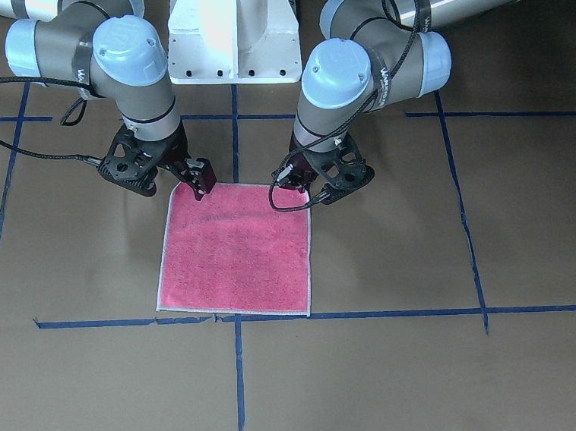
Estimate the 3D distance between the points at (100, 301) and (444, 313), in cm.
55.0
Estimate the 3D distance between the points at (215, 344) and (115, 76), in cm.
41.1
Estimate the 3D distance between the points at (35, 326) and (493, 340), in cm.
72.0
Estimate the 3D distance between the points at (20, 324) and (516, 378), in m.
0.770
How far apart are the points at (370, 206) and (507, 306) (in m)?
0.281
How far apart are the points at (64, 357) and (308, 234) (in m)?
0.433
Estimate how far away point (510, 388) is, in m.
0.808
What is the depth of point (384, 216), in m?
0.919
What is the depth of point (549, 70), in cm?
107.3
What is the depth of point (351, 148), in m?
0.746
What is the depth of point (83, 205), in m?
0.907
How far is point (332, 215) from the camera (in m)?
0.919
